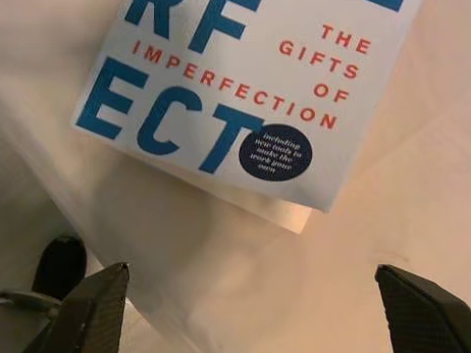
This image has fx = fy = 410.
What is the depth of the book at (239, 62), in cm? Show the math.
True span ≈ 12.6 cm
Edges: (110, 28), (379, 100)
Span in the image = √((379 - 110)² + (100 - 28)²) = 278 px
Distance = focal length × true span / span in the image = 410 × 12.6 / 278 = 18.6 cm
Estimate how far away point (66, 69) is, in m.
0.19
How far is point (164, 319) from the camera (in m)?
0.22
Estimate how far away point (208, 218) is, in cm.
20.2
